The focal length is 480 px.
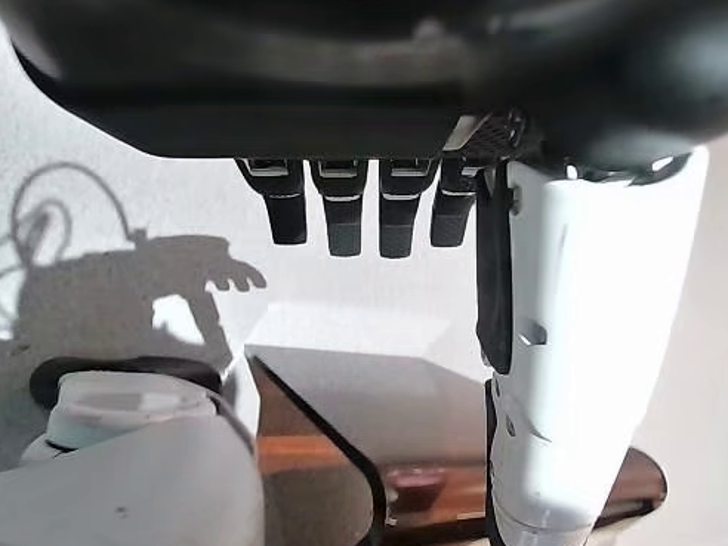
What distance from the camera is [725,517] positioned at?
3.115 feet

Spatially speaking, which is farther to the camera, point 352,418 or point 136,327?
point 136,327

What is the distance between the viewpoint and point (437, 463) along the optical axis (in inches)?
10.97

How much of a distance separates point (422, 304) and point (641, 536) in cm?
62.9

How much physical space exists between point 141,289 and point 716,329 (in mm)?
1092

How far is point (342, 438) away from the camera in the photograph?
0.993 ft

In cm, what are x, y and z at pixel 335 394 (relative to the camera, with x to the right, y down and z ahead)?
(-2.4, 10.2, 40.0)

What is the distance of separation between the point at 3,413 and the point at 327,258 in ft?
1.257

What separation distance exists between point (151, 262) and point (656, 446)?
0.931m

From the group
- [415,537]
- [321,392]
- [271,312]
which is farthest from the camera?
[271,312]

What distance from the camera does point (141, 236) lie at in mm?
545

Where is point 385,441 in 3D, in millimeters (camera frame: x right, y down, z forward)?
(14, 108, 303)

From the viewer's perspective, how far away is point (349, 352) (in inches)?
24.70

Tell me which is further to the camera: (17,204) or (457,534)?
(17,204)

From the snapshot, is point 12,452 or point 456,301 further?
point 456,301

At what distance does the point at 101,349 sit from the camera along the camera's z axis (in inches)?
20.47

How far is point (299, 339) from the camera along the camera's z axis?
615 mm

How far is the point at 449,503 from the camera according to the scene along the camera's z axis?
0.871 ft

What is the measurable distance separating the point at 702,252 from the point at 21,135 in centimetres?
116.7

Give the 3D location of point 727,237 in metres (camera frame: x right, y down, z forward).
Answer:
(0.792, -0.077, 1.019)

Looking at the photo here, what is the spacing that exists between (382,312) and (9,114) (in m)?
0.476

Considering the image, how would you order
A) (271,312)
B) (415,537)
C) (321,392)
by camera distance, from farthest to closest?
(271,312) > (321,392) > (415,537)

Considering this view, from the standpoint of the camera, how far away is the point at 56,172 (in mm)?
516
